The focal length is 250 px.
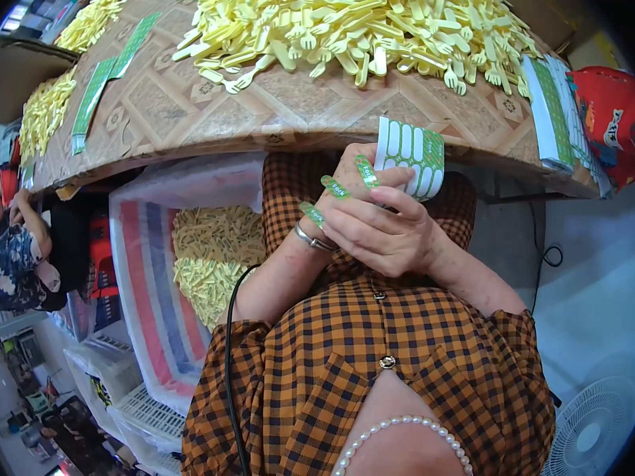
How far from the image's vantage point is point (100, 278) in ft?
3.546

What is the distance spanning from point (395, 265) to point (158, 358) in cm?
97.7

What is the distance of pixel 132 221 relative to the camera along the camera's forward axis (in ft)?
2.484

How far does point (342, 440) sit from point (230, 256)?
3.115ft

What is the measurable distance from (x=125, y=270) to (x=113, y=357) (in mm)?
856

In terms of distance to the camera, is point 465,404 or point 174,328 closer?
point 465,404

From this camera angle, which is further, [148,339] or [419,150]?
[148,339]

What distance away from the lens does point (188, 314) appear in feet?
3.321

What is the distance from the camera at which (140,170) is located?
1.060 meters

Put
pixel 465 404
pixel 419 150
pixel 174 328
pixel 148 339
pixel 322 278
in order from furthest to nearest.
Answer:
pixel 174 328
pixel 148 339
pixel 322 278
pixel 419 150
pixel 465 404

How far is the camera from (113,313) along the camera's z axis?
3.754ft

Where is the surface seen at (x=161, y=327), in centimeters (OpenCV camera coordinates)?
(-64.0, 36.4, 81.1)

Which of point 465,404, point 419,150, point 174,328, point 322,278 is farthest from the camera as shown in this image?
point 174,328

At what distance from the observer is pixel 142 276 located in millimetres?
768

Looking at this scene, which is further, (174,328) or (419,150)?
(174,328)

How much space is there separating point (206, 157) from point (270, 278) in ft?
1.683

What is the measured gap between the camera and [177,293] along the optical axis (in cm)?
97.7

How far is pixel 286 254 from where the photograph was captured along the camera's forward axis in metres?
0.284

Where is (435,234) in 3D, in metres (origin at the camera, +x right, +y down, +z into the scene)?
(0.133, -0.005, 0.253)

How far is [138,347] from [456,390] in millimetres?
969

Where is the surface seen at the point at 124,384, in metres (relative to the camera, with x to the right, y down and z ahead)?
(-1.148, 0.869, 0.927)

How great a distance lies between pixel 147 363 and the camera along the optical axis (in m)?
0.673

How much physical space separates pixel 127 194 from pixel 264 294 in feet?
2.350
